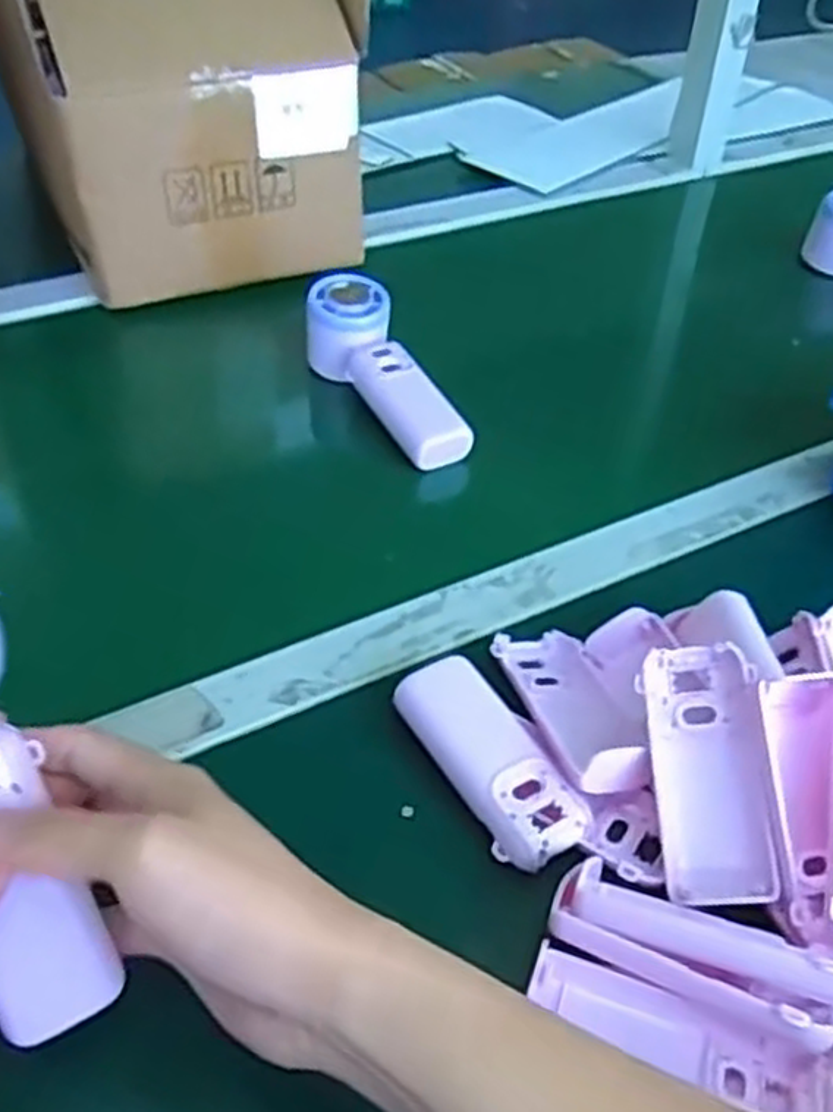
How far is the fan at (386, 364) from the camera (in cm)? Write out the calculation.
Edges: (318, 279), (436, 471)
Actual size ≈ 15.1 cm
Size in the image = sqrt((436 - 318)^2 + (471 - 279)^2) = 225 px
Focal length ≈ 1010 px
Distance from the camera = focal length * actual size / size in the image = 1010 * 15.1 / 225 = 67.8 cm
